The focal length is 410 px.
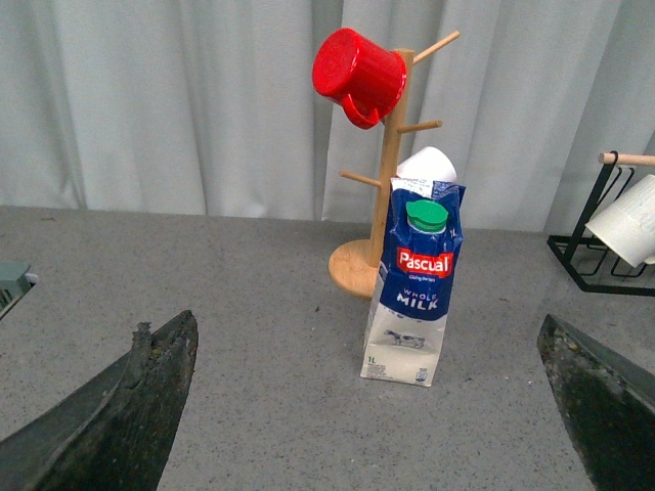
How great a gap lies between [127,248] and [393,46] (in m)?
0.478

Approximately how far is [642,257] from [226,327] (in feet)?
1.733

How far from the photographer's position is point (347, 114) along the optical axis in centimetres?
39.2

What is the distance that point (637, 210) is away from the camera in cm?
51.0

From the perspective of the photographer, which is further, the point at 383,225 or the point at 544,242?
the point at 544,242

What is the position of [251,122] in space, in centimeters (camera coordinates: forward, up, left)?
(61.3, 19.6, 11.4)

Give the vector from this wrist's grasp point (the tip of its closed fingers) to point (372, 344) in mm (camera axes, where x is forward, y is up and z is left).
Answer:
(299, -71, -34)

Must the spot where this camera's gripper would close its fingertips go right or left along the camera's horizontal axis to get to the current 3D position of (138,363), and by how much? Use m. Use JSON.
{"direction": "left", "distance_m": 0.046}

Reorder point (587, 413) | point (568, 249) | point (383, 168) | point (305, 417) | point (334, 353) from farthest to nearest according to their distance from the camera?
point (568, 249)
point (383, 168)
point (334, 353)
point (305, 417)
point (587, 413)

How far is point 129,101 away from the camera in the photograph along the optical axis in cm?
59.4

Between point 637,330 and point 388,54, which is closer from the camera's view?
point 388,54

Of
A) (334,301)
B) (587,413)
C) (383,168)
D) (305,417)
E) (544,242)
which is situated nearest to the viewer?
(587,413)

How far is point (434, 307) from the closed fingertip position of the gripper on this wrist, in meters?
0.257

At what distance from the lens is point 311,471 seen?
34.5cm

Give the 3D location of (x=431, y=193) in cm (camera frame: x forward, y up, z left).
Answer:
(34.8, 5.0, -8.9)

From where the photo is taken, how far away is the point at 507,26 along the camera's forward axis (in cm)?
54.2

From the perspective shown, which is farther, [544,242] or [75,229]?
[544,242]

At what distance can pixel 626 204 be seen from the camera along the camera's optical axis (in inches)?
20.60

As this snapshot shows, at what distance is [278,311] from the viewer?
0.508m

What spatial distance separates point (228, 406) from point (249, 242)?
0.958 feet

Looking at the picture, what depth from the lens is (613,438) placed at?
0.252 ft

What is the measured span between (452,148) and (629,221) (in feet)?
0.819

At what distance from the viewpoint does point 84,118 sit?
24.02 inches

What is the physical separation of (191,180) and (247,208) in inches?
3.89

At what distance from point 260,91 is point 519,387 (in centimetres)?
50.4

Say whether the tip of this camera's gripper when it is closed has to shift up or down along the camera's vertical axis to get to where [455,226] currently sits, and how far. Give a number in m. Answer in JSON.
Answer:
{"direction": "up", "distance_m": 0.039}

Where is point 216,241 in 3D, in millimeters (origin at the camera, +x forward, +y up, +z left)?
(628, 16, 170)
